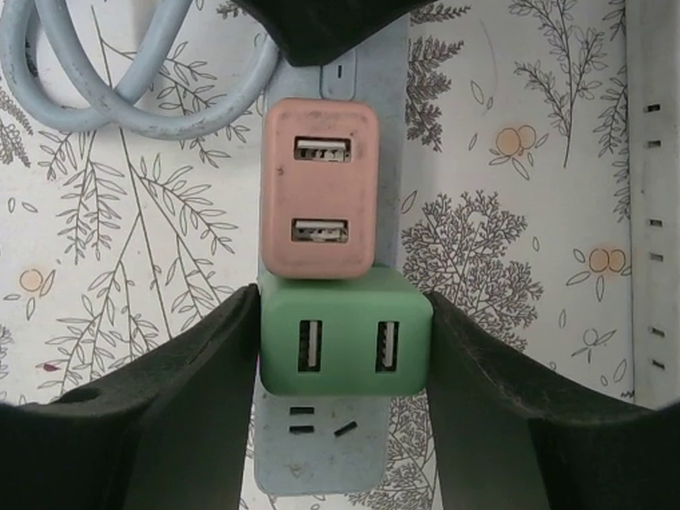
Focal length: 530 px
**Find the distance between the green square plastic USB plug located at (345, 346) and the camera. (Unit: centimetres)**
Maybe 12.0 centimeters.

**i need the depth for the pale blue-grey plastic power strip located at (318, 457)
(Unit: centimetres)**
It's roughly 16.9 centimeters from the lens.

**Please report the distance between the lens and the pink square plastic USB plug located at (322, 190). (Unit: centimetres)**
About 11.5 centimeters from the camera.

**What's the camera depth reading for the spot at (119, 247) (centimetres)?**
It's 18.1 centimeters away.

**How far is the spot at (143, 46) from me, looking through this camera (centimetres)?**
It's about 16.5 centimeters away.

